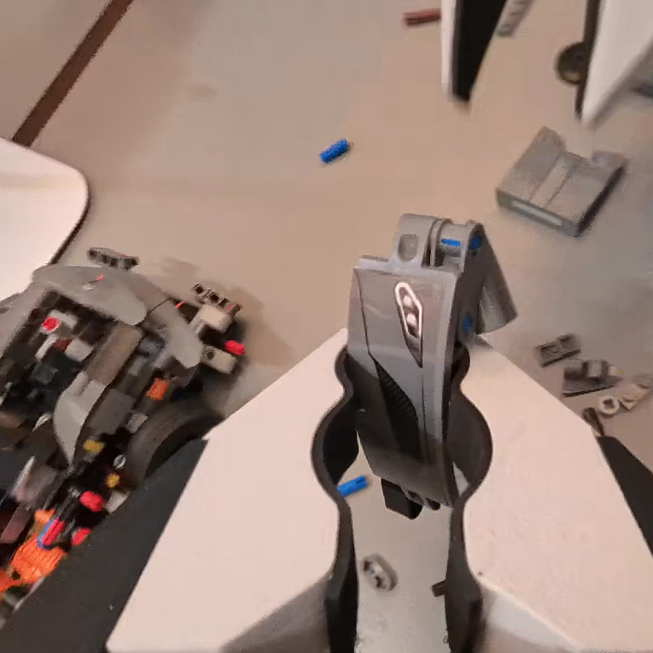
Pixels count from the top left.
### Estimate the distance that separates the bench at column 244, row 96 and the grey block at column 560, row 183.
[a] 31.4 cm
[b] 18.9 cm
b

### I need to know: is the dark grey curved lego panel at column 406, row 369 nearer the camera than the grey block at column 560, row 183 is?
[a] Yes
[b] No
a

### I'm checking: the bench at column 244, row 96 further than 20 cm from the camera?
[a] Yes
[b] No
a

